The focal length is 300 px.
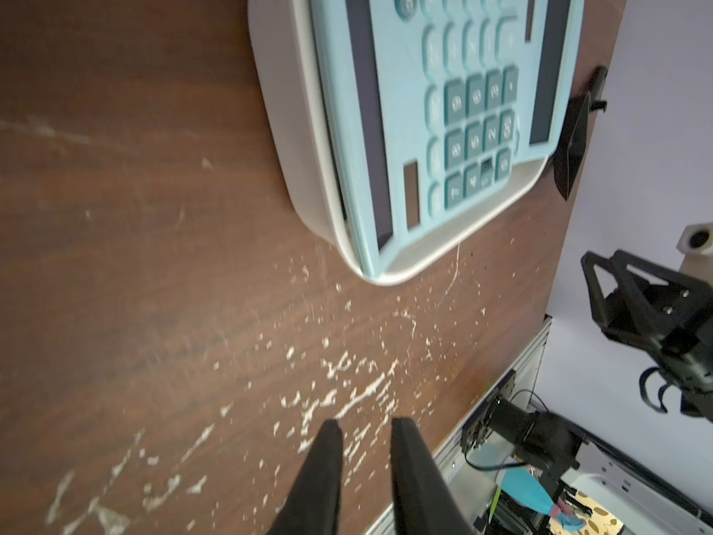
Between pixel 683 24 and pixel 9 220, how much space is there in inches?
31.77

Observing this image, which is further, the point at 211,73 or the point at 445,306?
the point at 445,306

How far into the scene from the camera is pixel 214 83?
0.14 meters

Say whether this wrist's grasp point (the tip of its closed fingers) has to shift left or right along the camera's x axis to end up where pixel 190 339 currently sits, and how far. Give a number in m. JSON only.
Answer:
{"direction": "left", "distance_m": 0.093}

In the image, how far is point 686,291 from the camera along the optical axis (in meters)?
0.26

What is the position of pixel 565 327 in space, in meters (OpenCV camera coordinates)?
(0.527, 0.140, 0.747)

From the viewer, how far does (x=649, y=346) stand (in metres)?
0.28

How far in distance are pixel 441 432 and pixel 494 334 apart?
173 mm

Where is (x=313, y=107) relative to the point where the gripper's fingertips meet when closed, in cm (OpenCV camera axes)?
(-1.7, -10.2, 1.0)

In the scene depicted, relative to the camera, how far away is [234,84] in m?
0.14

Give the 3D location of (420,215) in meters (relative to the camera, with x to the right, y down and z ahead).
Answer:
(0.034, -0.026, 0.160)

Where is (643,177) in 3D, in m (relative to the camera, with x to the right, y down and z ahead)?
(0.529, -0.155, 0.539)

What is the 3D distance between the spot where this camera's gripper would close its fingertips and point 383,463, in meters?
0.33

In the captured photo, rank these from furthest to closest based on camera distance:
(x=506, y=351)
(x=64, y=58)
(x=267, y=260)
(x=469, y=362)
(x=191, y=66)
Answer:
(x=506, y=351), (x=469, y=362), (x=267, y=260), (x=191, y=66), (x=64, y=58)

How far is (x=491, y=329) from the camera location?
48.4 cm

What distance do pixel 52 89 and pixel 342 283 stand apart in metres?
0.17

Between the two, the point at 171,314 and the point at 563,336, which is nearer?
the point at 171,314

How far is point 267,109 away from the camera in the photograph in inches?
5.91

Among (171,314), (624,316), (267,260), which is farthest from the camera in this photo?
(624,316)

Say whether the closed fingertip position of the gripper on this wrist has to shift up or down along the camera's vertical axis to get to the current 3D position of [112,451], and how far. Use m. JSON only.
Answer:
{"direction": "down", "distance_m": 0.040}

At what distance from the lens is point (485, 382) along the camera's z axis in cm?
54.4

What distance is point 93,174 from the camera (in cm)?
12.2

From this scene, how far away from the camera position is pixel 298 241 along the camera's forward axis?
194mm

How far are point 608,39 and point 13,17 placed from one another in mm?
669

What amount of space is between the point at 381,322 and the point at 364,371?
0.05 m

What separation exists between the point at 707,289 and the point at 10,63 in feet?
1.50
